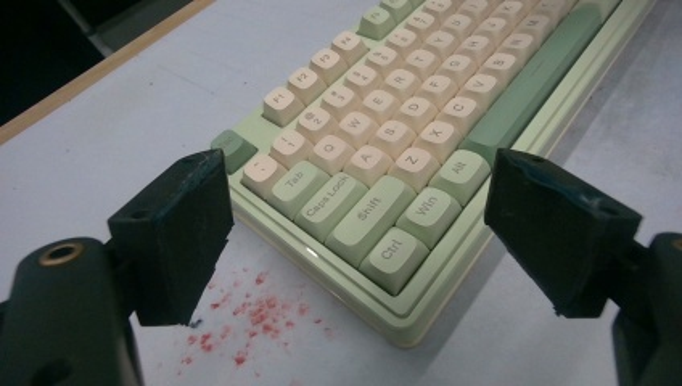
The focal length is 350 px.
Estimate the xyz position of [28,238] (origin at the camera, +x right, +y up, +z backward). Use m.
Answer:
(-0.208, -0.031, -0.231)

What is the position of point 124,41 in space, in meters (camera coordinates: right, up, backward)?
(-0.875, 0.618, -1.405)

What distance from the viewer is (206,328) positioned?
6.36 inches

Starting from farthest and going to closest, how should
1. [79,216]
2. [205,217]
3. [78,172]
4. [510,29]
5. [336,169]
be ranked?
1. [78,172]
2. [79,216]
3. [510,29]
4. [336,169]
5. [205,217]

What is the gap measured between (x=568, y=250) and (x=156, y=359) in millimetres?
170

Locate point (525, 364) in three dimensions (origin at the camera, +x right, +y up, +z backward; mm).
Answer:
(66, -62, -124)

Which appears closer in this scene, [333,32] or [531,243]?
[531,243]

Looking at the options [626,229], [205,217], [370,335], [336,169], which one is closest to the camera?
[626,229]

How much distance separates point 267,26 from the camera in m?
0.329

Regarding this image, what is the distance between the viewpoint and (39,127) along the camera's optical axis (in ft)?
1.052

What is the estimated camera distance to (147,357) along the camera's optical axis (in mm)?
160

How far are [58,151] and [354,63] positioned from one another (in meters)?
0.259

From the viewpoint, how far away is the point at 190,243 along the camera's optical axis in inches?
3.18

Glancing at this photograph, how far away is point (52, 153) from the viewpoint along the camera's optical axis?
28.9cm

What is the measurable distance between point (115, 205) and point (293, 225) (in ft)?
0.494

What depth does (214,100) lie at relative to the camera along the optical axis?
0.276 meters

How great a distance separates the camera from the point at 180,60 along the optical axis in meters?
0.332

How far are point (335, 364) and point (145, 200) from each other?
0.332ft

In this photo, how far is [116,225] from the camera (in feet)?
0.226

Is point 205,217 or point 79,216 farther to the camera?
point 79,216

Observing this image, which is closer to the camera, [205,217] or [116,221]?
[116,221]

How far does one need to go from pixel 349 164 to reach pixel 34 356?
126 mm

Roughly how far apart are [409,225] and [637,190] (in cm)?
10.4
